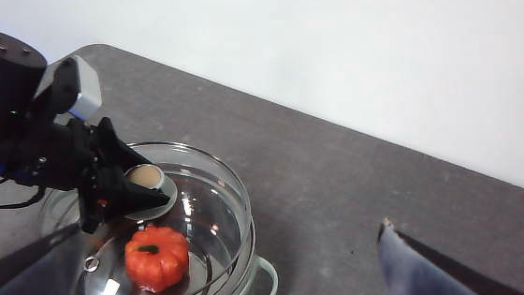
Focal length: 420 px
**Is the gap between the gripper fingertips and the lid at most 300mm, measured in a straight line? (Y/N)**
N

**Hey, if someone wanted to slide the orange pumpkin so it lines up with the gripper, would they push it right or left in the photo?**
right

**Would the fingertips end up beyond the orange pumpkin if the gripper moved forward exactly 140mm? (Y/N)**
N

